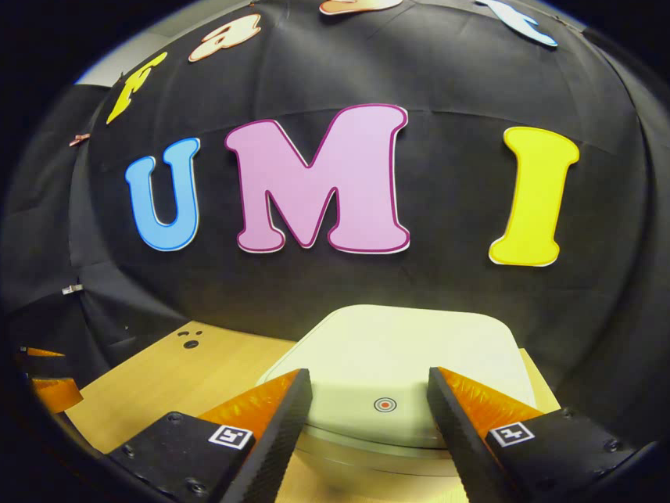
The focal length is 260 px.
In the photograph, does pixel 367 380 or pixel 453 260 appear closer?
pixel 367 380

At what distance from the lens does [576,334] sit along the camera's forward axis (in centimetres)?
37.9

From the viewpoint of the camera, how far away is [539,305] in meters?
0.402

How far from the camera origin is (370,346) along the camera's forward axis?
0.211 meters

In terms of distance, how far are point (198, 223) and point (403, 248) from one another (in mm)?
461

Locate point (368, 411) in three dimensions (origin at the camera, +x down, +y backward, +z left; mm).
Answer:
(110, -123, -17)

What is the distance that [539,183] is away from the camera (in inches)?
12.23

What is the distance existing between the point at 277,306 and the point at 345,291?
190 mm

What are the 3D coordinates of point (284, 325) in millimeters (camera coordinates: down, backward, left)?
(215, -625, 137)

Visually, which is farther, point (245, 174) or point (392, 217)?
point (245, 174)

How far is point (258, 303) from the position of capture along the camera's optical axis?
23.83 inches

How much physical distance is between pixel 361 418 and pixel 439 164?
39.8cm

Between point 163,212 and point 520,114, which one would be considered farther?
point 163,212

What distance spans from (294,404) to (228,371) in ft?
1.885

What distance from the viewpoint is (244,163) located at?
44.7 centimetres

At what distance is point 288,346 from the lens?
664 mm

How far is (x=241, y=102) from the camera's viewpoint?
40.7 cm

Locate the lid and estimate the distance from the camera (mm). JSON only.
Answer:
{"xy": [406, 353], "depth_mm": 192}
